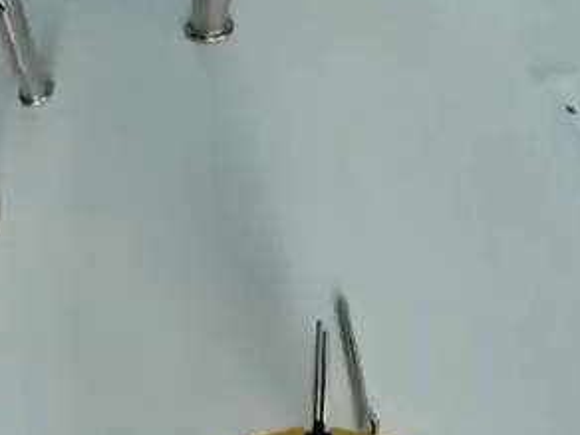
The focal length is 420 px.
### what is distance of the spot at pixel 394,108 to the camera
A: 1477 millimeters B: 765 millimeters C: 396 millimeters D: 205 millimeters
D

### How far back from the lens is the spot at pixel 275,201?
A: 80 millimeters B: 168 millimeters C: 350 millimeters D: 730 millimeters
B

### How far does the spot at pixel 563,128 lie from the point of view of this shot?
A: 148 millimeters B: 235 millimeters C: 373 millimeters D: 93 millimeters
B

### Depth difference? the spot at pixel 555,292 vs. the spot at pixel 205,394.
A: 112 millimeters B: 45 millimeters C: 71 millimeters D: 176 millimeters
B

